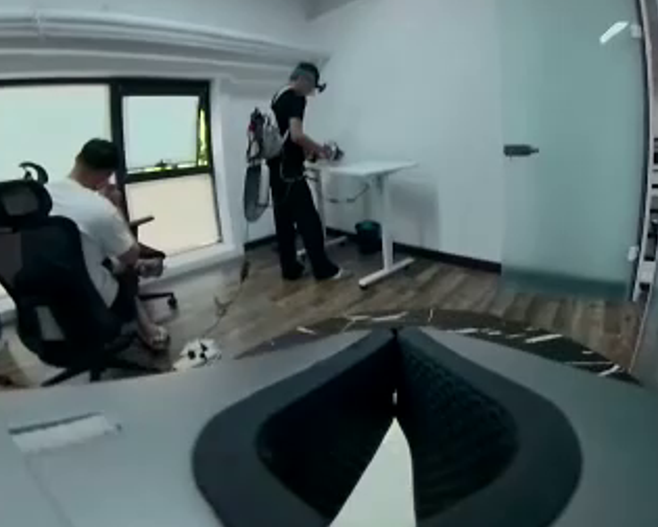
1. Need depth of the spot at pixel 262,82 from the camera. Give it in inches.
110.8 in
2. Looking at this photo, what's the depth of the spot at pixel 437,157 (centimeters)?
215.2 cm
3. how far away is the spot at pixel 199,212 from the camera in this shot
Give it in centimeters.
310.2 cm
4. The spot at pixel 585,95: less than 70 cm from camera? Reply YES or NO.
NO
